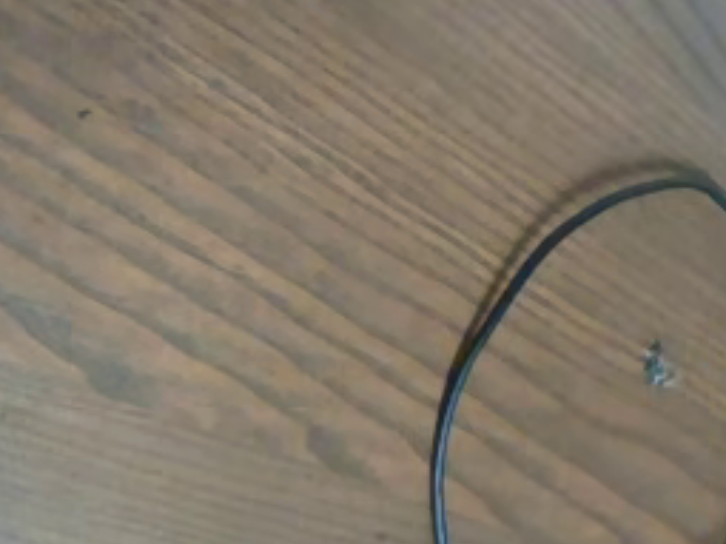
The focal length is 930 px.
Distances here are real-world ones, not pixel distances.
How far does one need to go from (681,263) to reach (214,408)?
0.730 feet

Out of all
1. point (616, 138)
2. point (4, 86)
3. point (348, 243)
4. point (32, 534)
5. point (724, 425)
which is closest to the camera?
point (4, 86)

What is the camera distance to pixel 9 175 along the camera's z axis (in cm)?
23.7

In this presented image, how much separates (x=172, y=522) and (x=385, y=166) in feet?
0.437

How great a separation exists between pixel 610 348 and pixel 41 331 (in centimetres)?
23.6

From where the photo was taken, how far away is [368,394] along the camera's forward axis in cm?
31.9

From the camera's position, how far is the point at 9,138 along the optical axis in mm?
236

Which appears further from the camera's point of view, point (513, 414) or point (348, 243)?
point (513, 414)

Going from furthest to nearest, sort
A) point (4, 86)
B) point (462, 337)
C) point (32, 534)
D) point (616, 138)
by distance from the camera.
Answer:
point (616, 138)
point (462, 337)
point (32, 534)
point (4, 86)

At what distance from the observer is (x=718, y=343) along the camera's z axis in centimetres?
43.1

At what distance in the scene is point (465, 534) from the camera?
0.356 m

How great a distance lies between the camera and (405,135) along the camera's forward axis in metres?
0.312

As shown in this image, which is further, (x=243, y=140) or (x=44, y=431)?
(x=243, y=140)

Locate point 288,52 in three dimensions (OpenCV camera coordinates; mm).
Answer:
(-23, -67, 281)

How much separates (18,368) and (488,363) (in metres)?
0.174

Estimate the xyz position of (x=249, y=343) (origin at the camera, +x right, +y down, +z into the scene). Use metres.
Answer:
(-0.036, 0.022, 0.288)

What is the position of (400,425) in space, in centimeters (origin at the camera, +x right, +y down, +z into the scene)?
(1.2, 5.4, 32.9)

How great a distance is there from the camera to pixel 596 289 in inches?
14.87

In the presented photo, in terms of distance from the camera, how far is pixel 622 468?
40.4cm

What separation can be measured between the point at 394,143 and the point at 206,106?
70 mm

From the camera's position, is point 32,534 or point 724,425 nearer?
point 32,534

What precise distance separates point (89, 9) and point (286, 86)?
0.065 meters

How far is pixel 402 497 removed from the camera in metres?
0.335
